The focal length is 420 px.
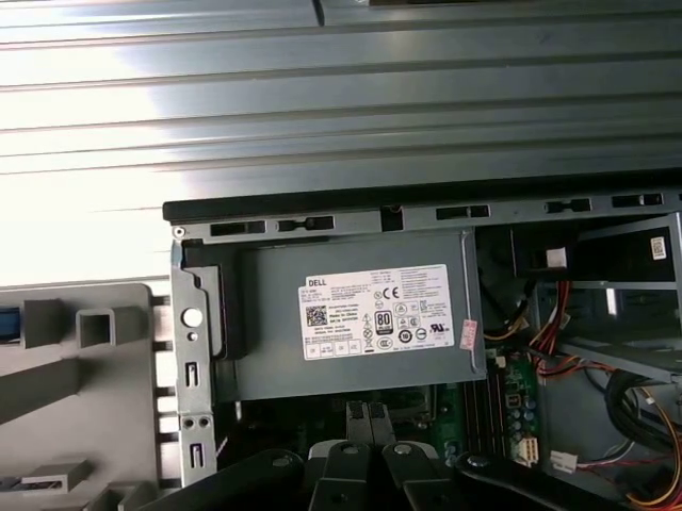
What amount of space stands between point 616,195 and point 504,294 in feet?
0.549

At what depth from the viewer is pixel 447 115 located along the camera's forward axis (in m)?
0.386

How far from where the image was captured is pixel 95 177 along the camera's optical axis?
37.4 centimetres

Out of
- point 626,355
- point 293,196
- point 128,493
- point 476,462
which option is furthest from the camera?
point 128,493

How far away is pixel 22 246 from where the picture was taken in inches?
14.52

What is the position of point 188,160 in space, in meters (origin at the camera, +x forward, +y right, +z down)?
(0.377, -0.137, -0.091)

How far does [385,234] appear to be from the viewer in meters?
0.216

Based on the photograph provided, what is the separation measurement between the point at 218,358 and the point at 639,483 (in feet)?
1.275

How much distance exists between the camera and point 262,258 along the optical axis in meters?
0.215

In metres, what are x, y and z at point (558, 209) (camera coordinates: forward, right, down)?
(0.212, 0.110, -0.026)

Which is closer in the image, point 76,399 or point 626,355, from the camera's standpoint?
point 626,355

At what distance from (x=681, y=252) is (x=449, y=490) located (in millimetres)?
206

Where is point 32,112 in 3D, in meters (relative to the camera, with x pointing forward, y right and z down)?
(0.375, -0.278, -0.134)

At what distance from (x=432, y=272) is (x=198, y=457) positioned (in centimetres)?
14.4

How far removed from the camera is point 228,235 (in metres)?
0.206

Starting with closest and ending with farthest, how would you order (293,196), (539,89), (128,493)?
1. (293,196)
2. (128,493)
3. (539,89)

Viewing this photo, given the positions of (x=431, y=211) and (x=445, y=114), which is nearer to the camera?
(x=431, y=211)

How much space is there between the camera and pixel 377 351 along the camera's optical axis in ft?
0.705

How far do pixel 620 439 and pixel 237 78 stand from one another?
46.9 cm

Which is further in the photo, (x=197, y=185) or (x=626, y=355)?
(x=197, y=185)

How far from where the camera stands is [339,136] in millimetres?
382

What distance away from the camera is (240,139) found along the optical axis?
0.379m

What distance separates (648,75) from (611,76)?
0.036 meters
